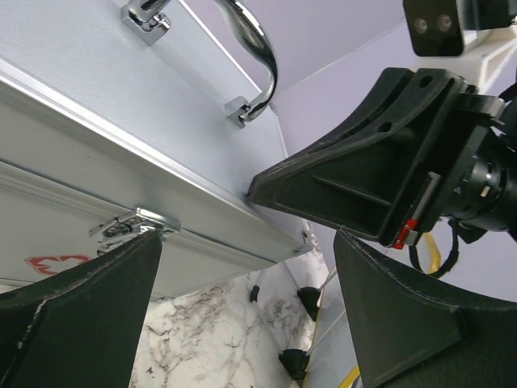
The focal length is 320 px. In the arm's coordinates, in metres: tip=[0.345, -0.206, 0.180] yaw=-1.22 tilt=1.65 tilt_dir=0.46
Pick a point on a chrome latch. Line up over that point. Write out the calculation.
Chrome latch: pixel (121, 229)
Where the gripper would land: (227, 246)
Offset right in the picture ≈ -0.029 m
Offset up in the picture ≈ 0.013 m
Picture right, in the arm's axes = (cos(yaw), sin(yaw)) = (cos(-1.22), sin(-1.22)) = (0.344, -0.939)
Picture up, in the arm's axes = (-sin(yaw), cos(yaw)) = (0.939, 0.344)
Move = offset right * picture right + offset up * picture up = -0.029 * (0.344, -0.939) + 0.013 * (0.939, 0.344) = (0.002, 0.032) m
Target = tip + move = (0.345, -0.206) + (0.002, 0.032) = (0.347, -0.174) m
Distance to move = sqrt(0.002^2 + 0.032^2) = 0.032 m
Already lined up (within 0.02 m)? 0.032 >= 0.02, so no
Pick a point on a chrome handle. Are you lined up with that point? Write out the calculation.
Chrome handle: pixel (144, 18)
Where the gripper would land: (227, 246)
Offset right in the picture ≈ -0.091 m
Offset up in the picture ≈ 0.074 m
Picture right, in the arm's axes = (cos(yaw), sin(yaw)) = (cos(-1.22), sin(-1.22)) = (0.344, -0.939)
Picture up, in the arm's axes = (-sin(yaw), cos(yaw)) = (0.939, 0.344)
Move = offset right * picture right + offset up * picture up = -0.091 * (0.344, -0.939) + 0.074 * (0.939, 0.344) = (0.038, 0.111) m
Target = tip + move = (0.345, -0.206) + (0.038, 0.111) = (0.383, -0.095) m
Distance to move = sqrt(0.038^2 + 0.111^2) = 0.117 m
Lined up (within 0.02 m)? 0.117 >= 0.02, so no
